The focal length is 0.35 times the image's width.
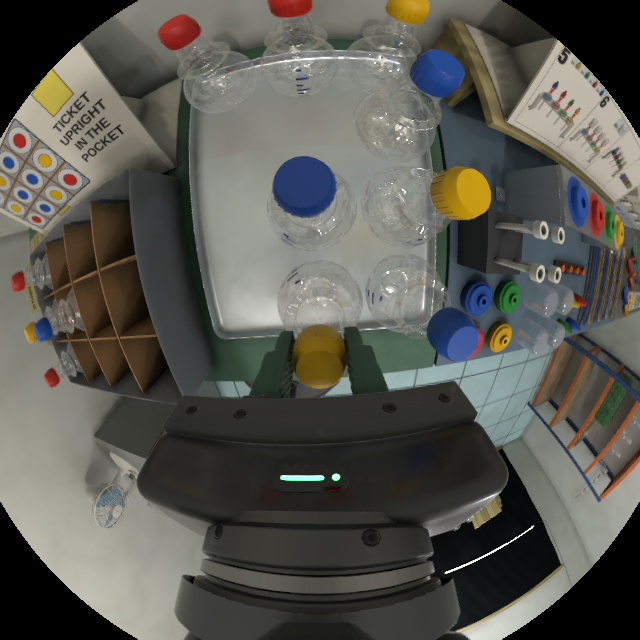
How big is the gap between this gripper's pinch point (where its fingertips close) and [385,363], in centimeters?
21.7

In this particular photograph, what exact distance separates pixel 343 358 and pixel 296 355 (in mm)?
28

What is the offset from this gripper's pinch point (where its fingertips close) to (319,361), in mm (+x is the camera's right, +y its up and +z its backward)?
(0, -9, 36)

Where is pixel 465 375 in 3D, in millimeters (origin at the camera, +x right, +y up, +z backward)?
(1069, -408, -1351)

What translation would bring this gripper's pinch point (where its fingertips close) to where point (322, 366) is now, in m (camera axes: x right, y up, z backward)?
(0.002, -0.012, 0.035)

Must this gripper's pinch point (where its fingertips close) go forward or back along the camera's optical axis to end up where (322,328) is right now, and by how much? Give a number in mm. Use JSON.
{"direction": "back", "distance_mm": 21}

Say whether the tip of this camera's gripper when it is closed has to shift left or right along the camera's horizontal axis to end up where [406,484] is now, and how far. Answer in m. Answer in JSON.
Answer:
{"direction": "right", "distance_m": 0.021}

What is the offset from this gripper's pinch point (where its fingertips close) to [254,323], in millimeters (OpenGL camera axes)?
(-95, 10, -149)

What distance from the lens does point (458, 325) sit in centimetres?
12.9

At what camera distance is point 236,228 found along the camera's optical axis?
0.260 metres

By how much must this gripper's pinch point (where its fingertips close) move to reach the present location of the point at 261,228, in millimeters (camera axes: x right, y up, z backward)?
(-75, 133, -98)

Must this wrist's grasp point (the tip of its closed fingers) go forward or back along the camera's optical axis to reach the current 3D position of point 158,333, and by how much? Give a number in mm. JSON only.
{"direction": "forward", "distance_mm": 46}

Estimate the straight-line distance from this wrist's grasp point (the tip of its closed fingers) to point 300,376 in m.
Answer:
0.039

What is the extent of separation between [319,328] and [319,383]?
35mm

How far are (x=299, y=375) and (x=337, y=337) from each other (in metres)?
0.033

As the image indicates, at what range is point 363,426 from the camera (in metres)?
0.060

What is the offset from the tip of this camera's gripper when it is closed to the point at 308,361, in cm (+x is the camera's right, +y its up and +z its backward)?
(-0.6, -0.9, 3.6)

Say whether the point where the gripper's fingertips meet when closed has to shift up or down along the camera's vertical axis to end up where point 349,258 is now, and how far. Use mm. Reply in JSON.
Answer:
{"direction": "up", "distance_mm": 95}

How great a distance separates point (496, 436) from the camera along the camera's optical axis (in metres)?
1.746

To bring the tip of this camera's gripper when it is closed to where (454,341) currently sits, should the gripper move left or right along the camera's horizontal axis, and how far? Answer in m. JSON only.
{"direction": "right", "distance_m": 0.092}
